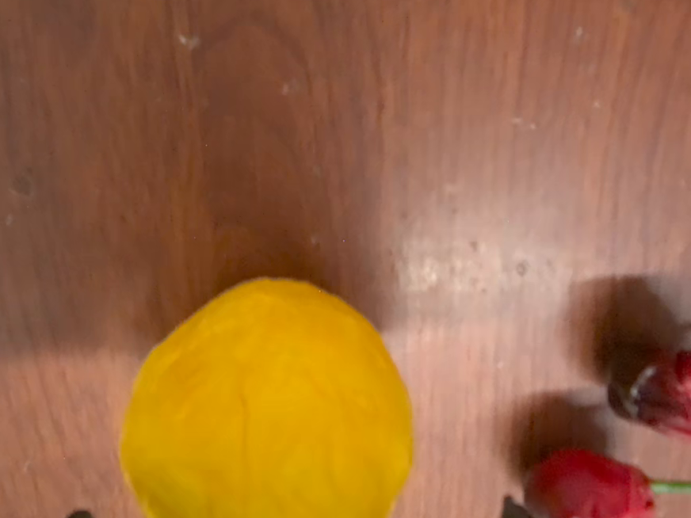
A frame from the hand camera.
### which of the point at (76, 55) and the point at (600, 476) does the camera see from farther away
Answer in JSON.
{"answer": "point at (600, 476)"}

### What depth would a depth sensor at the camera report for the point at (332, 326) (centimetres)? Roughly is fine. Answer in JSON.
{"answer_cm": 10}

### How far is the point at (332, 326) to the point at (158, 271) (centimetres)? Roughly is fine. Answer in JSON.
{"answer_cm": 4}

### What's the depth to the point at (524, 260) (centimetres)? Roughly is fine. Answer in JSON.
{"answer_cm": 13}

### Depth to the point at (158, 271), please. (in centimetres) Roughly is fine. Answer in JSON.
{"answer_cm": 12}

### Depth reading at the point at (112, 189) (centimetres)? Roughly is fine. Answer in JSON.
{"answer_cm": 11}

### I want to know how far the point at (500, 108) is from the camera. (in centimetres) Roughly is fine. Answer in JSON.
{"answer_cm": 11}

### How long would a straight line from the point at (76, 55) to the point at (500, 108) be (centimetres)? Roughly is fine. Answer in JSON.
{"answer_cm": 9}

